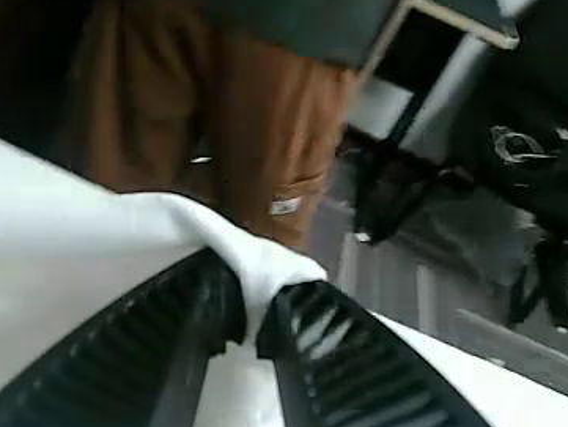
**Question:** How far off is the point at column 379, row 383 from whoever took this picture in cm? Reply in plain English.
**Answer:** The camera is 10 cm from the point at column 379, row 383.

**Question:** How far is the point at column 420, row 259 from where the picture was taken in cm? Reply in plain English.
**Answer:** Depth: 191 cm.

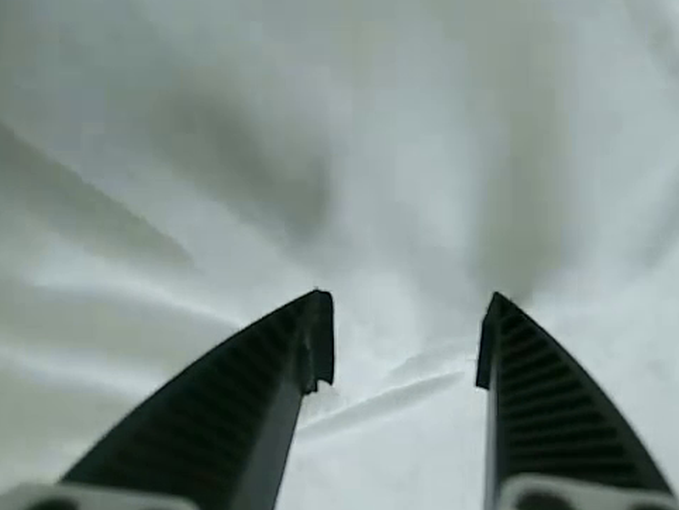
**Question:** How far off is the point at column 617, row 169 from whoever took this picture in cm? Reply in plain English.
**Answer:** The camera is 13 cm from the point at column 617, row 169.

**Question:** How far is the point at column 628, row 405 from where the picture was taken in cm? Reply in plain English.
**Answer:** Depth: 16 cm.

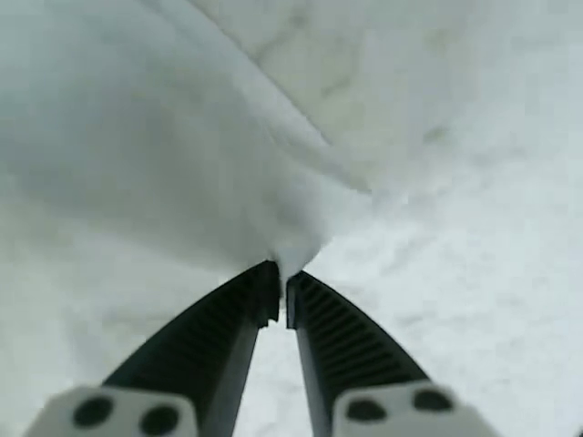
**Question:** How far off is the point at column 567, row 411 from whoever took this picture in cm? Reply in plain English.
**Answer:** The camera is 16 cm from the point at column 567, row 411.

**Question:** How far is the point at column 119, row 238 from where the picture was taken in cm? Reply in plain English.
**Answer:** Depth: 13 cm.

